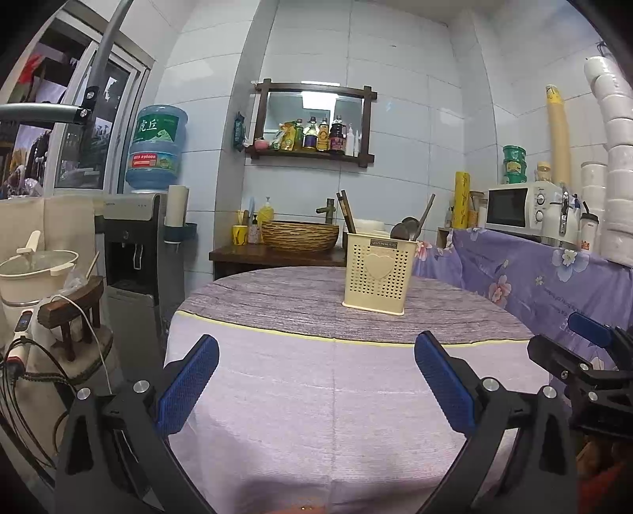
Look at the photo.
Question: Give me the range from the camera to point x=388, y=64.
Answer: 124 centimeters.

Question: How far back from the lens is point x=144, y=194?
Answer: 75 centimeters.

Question: How much is the distance from point x=215, y=405 to point x=388, y=64?
Answer: 199 centimeters.

Question: How much distance separates the camera from point x=215, y=405?
Answer: 20 centimeters.

Question: dist point x=430, y=298 to point x=144, y=194?
Answer: 106 centimeters.

